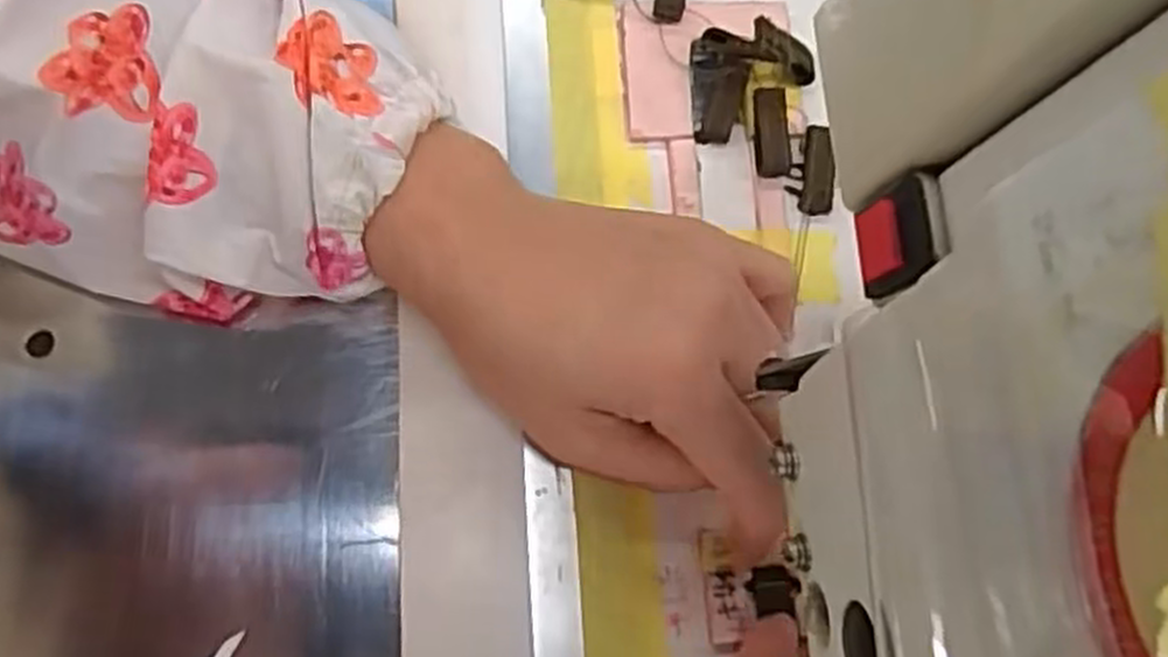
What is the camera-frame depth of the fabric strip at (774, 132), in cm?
30.9
